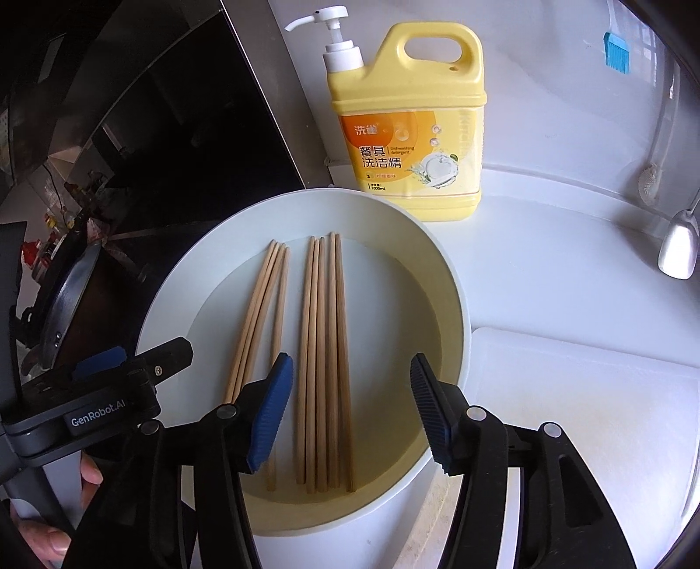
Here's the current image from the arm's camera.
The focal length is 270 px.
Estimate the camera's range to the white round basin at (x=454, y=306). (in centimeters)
About 16.1 cm.
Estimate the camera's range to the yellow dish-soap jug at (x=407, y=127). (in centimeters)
About 19.5 cm.
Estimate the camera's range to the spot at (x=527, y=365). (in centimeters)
About 18.0 cm.
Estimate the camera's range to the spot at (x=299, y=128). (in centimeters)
About 27.0 cm.
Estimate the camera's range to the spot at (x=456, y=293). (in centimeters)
About 15.6 cm.
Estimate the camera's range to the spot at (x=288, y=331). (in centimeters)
About 23.6 cm.
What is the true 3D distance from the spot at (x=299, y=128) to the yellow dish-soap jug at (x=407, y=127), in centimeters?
About 14.4 cm.
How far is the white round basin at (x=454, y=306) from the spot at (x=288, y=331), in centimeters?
About 14.4 cm.
